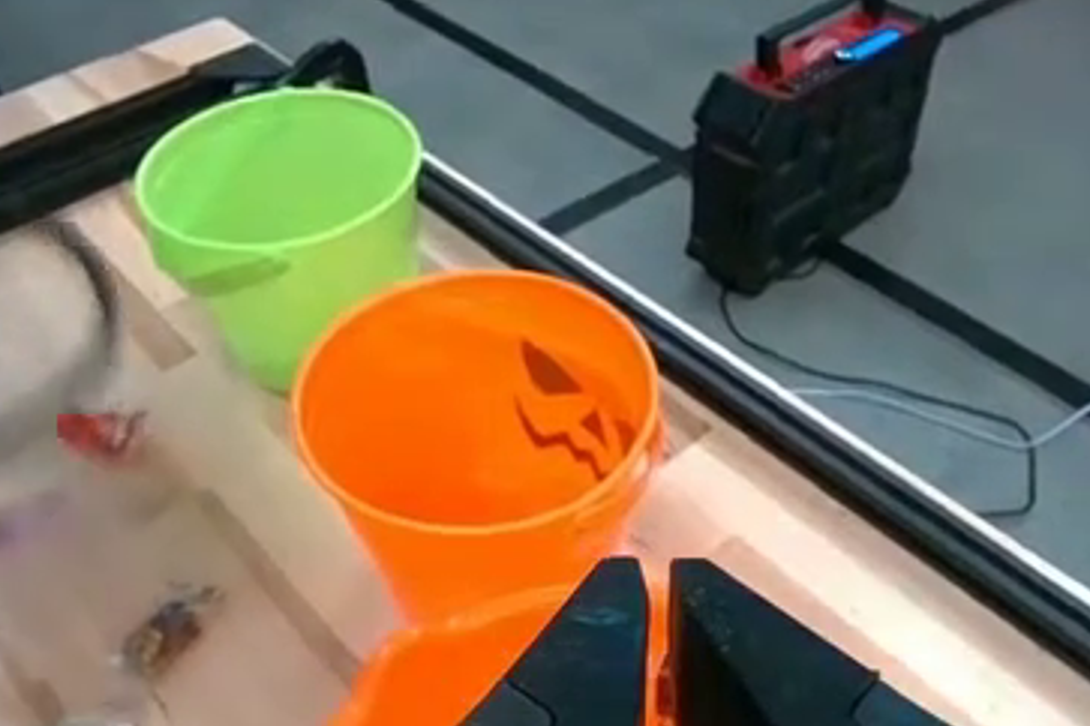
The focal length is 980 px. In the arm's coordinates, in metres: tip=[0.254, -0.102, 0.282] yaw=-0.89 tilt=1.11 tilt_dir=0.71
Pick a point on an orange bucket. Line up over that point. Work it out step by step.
Orange bucket: at (475, 394)
Spot straight below the gripper: below the image
Gap right in the image ≈ -0.072 m
Gap up in the image ≈ 0.281 m
Image right, in the arm's axes = (cos(yaw), sin(yaw)) = (cos(-0.89), sin(-0.89)) = (0.629, -0.777)
Image up, in the arm's axes = (-sin(yaw), cos(yaw)) = (0.777, 0.629)
Move = gap right * image right + gap up * image up = -0.072 * (0.629, -0.777) + 0.281 * (0.777, 0.629) = (0.173, 0.233) m
Target = tip + move = (0.254, -0.102) + (0.173, 0.233) = (0.427, 0.131) m
Length of the move = sqrt(0.173^2 + 0.233^2) = 0.290 m
Lined up already (within 0.02 m)? 0.290 >= 0.02, so no
